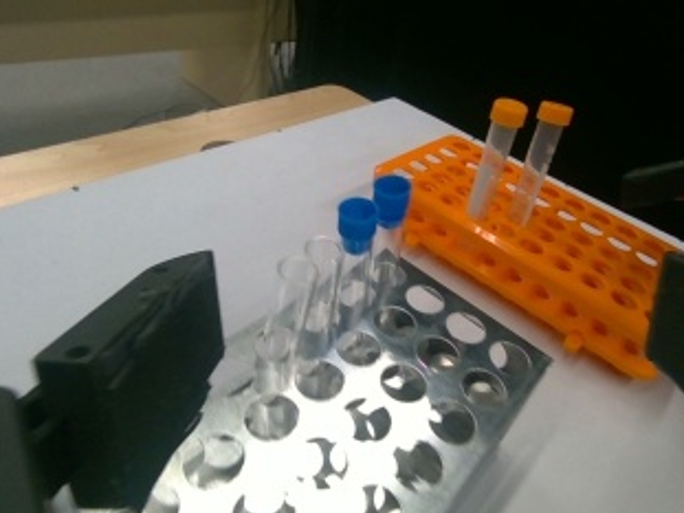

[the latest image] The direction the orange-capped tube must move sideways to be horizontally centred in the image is left.
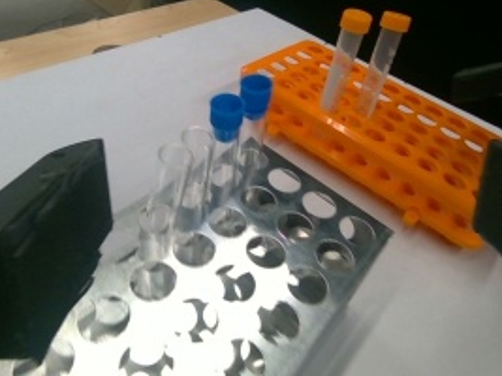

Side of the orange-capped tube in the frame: right.
